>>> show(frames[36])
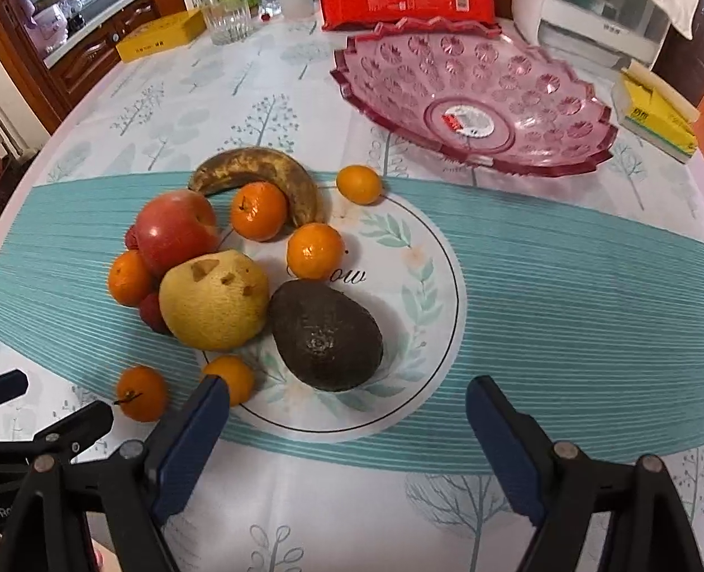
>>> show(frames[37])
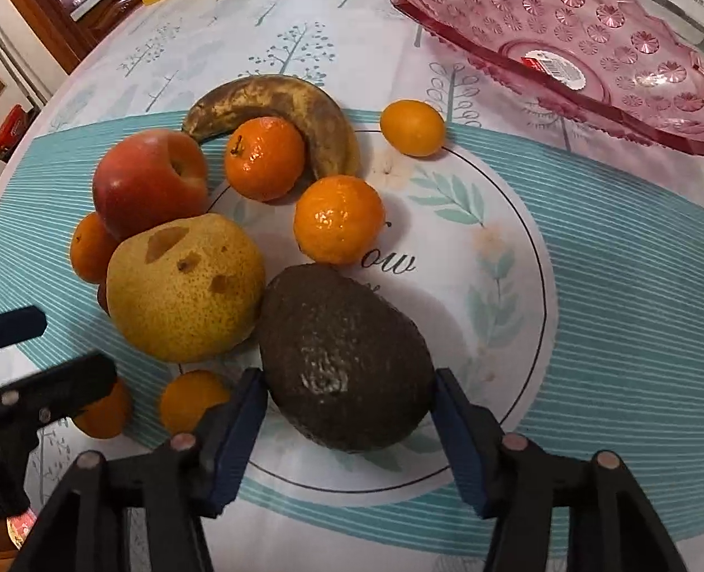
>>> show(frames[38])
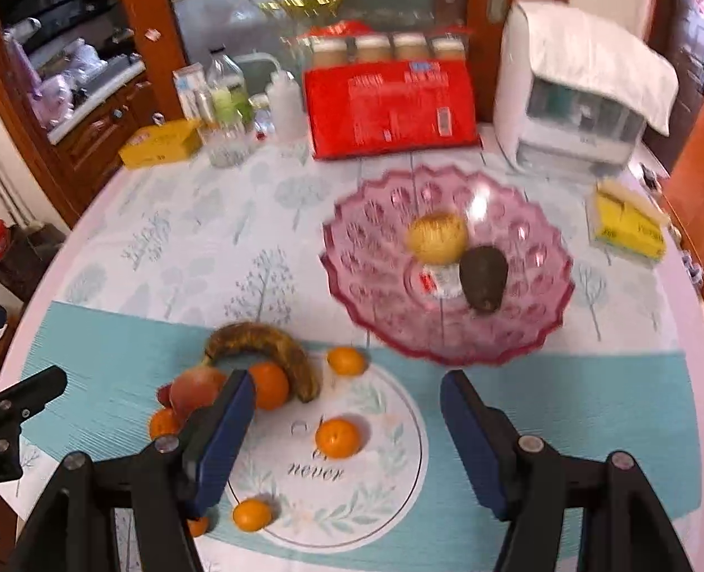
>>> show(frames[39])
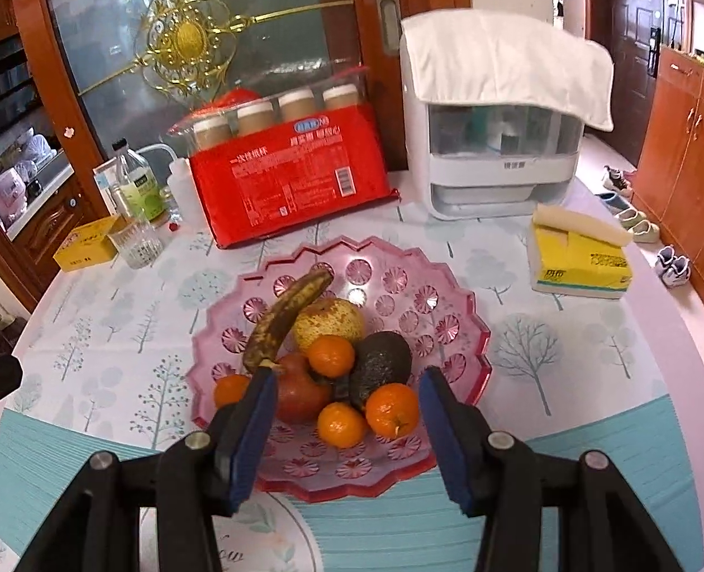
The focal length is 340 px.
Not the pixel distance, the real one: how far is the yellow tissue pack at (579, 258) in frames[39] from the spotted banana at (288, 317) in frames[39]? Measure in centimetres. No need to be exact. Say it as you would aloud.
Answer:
thirty-four centimetres
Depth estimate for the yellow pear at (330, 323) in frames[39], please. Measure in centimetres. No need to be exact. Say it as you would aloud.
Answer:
thirty-two centimetres
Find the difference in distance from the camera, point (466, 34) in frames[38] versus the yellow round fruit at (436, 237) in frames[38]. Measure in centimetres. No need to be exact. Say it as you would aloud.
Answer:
seven centimetres
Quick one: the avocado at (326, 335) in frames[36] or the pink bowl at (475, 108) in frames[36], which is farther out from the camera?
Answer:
the pink bowl
